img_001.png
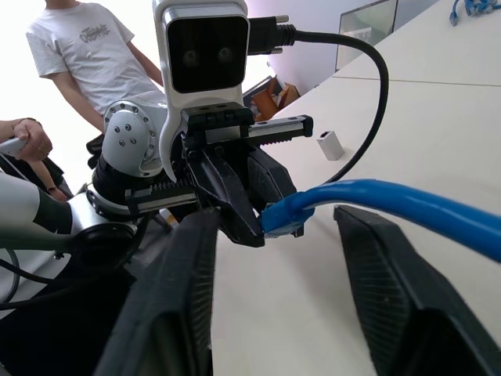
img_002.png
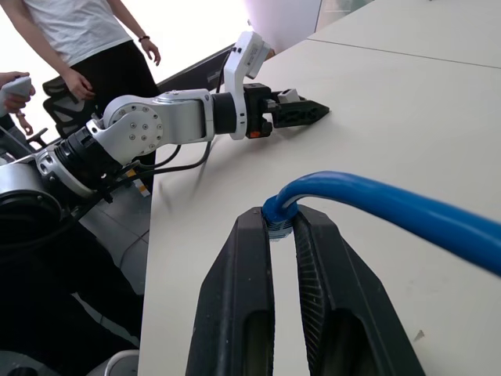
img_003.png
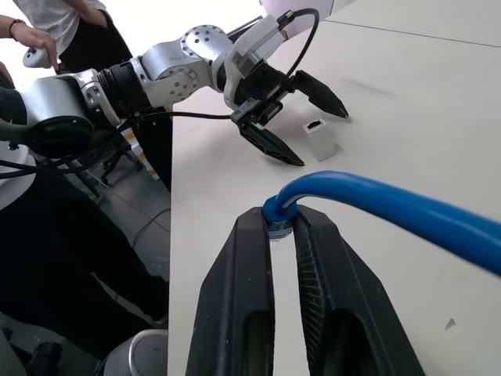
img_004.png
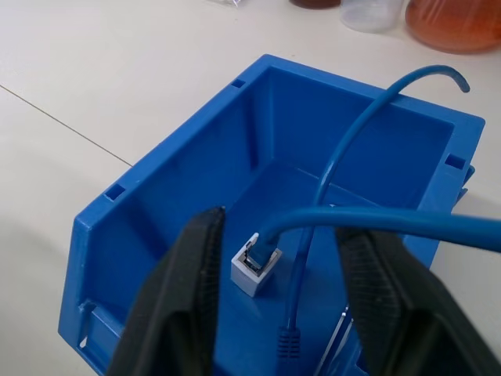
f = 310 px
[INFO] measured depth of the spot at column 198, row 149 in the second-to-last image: 0.432 m
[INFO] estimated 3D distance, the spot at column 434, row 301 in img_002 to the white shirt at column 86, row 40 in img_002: 1.212 m
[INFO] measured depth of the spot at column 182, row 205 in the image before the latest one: 0.343 m
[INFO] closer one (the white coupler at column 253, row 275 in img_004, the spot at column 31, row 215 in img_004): the white coupler at column 253, row 275 in img_004
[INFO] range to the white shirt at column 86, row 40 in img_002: 1.024 m
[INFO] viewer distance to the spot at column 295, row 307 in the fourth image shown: 0.151 m
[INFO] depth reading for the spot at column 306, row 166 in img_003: 0.300 m
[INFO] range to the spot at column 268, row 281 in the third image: 0.065 m
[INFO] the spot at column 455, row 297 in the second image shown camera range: 0.160 m
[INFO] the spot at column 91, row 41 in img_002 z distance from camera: 1.030 m
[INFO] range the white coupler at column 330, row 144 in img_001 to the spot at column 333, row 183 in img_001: 0.331 m
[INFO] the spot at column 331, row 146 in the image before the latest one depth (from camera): 0.292 m
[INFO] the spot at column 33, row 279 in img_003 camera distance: 0.677 m
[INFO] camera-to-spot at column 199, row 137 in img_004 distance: 0.166 m
